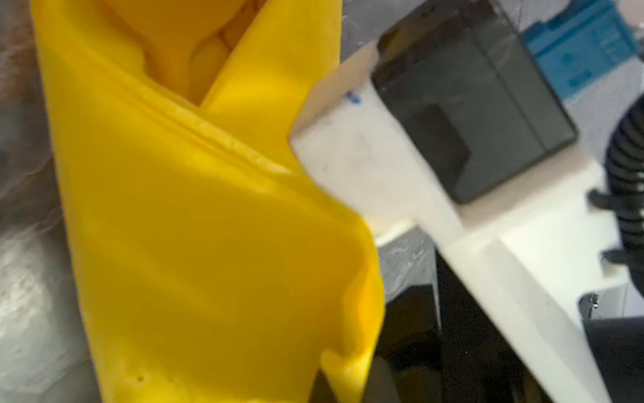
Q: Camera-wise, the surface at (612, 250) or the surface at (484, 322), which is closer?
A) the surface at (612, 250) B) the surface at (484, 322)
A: A
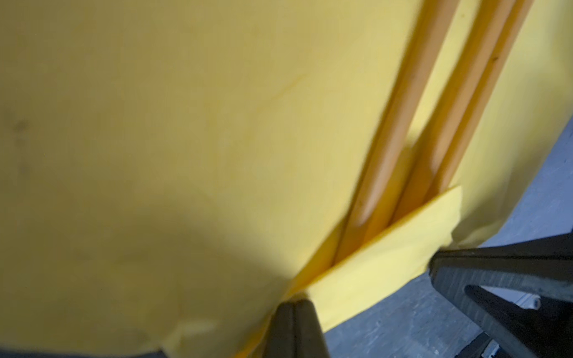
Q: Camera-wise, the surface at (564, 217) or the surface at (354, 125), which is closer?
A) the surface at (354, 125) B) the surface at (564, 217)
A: A
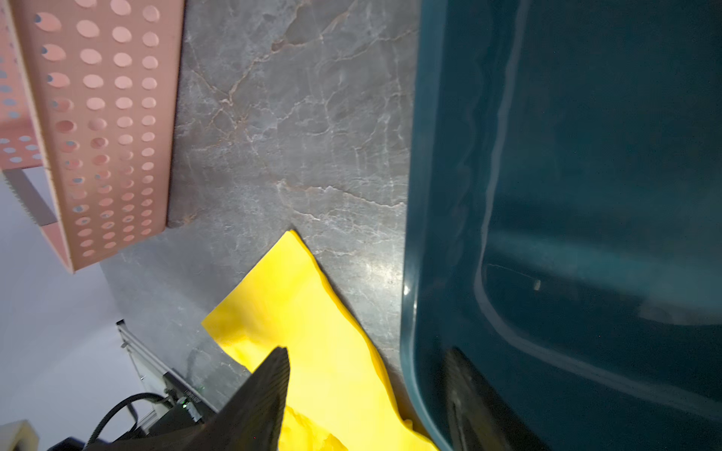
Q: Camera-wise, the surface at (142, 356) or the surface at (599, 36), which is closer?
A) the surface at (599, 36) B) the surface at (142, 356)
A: A
